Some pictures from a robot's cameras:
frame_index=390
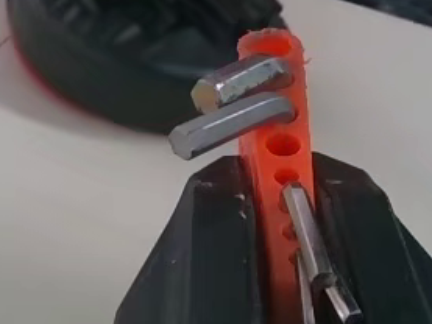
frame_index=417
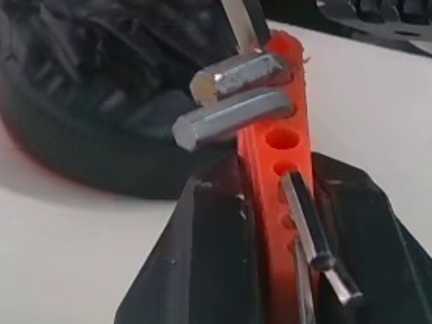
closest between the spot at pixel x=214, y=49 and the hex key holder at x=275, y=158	The hex key holder at x=275, y=158.
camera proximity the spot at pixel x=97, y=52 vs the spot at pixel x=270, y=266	The spot at pixel x=270, y=266.
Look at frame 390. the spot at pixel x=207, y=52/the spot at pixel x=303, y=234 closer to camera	The spot at pixel x=303, y=234.
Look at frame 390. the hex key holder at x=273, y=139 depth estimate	8 centimeters.
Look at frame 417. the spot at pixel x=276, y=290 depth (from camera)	7 centimeters.
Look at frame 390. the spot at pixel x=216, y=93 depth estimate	8 centimeters.
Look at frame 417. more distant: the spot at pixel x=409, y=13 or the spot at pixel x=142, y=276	The spot at pixel x=409, y=13.
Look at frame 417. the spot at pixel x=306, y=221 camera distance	7 centimeters.
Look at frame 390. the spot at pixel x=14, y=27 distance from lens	37 centimeters.
